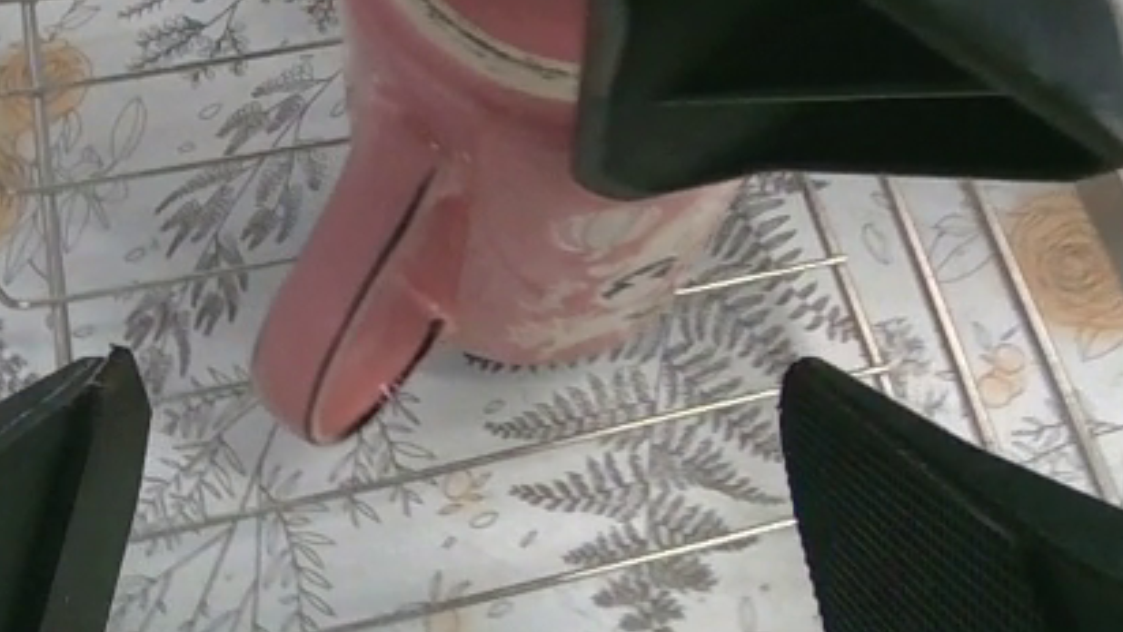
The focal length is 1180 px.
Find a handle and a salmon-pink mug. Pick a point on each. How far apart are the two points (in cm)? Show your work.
Handle: at (350, 333), depth ≈ 21.8 cm
Salmon-pink mug: at (478, 254), depth ≈ 21.3 cm
Gap in the image plane ≈ 2.8 cm
Depth gap = 21.8 - 21.3 = 0.5 cm
Distance = √(gap in the image plane² + depth gap²) = √(2.8² + 0.5²) = 2.8 cm
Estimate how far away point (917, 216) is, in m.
0.33
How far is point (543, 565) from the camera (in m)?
0.29
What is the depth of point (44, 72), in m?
0.34
